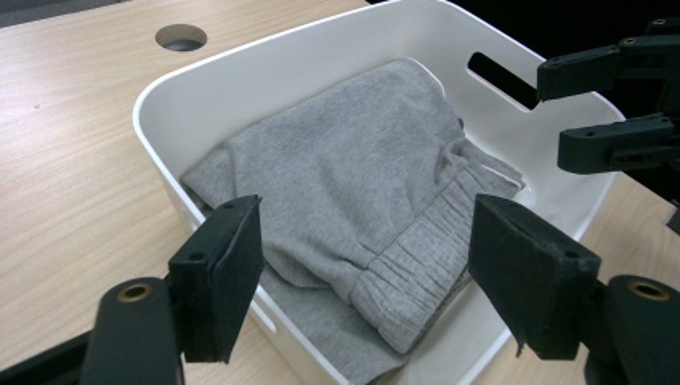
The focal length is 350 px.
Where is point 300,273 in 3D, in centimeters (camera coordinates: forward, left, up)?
(20.9, 2.4, -4.8)

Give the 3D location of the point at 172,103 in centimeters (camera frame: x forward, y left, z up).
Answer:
(19.1, 9.3, 4.9)

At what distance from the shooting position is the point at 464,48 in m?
0.31

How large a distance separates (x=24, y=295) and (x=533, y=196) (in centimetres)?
36.5

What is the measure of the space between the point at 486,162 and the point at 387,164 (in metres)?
0.11

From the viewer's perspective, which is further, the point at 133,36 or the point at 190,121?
the point at 133,36

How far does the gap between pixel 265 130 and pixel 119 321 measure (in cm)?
20.2

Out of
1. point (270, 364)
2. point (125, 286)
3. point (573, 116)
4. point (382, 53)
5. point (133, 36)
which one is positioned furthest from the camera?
point (133, 36)

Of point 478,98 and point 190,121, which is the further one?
point 478,98

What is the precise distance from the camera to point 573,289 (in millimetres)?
66

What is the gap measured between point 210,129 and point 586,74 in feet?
0.76

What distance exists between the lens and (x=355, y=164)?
0.24 m

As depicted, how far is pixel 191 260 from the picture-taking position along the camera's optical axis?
6.7 centimetres

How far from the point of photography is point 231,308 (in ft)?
0.25

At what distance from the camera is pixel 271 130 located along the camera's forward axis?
25.1 centimetres

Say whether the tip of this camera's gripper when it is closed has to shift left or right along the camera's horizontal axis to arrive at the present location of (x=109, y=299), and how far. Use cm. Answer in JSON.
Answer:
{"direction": "left", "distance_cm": 5.2}

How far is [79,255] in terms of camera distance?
214 millimetres

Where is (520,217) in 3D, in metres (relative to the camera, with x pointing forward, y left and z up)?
(0.083, -0.043, -0.006)

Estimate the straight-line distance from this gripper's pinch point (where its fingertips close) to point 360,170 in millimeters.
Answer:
122

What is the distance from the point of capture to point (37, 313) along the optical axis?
0.19 metres

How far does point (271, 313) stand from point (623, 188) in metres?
0.38

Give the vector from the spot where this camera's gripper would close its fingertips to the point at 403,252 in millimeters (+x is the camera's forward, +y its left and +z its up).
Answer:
(94, -28, -28)

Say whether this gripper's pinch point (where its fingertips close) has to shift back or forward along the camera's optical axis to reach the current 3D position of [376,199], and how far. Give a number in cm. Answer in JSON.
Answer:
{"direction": "forward", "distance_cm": 10.8}

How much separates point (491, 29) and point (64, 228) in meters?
0.35

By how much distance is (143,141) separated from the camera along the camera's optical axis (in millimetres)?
155

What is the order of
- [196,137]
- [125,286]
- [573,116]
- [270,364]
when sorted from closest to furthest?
[125,286] < [270,364] < [196,137] < [573,116]

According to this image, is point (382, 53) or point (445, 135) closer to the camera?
point (445, 135)
